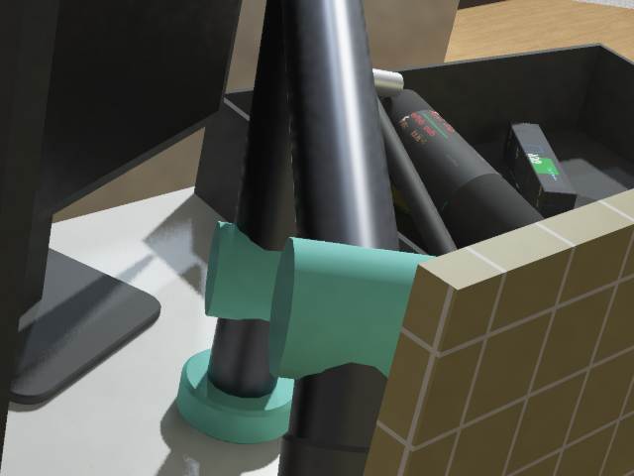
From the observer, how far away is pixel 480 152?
198.2 cm

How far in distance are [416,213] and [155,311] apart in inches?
10.90

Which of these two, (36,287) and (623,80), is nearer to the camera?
(36,287)

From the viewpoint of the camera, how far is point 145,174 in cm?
203.7

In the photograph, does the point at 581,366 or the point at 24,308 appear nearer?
the point at 581,366

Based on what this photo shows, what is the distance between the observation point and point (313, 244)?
902 millimetres

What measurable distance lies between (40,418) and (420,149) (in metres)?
0.546

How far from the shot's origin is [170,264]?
1612mm

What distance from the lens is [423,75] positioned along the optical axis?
1.875 meters

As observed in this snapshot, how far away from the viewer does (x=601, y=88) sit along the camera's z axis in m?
2.059

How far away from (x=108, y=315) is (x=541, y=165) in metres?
0.598

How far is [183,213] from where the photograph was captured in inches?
67.24

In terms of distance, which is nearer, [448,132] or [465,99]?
[448,132]

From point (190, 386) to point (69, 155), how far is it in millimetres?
229

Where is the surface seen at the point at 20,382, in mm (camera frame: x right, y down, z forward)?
(-251, 122, 1375)

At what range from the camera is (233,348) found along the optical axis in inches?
53.33

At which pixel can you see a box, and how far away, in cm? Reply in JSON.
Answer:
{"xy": [537, 171], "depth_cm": 183.9}

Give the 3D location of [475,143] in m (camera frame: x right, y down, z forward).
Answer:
(0.195, -0.116, 1.996)
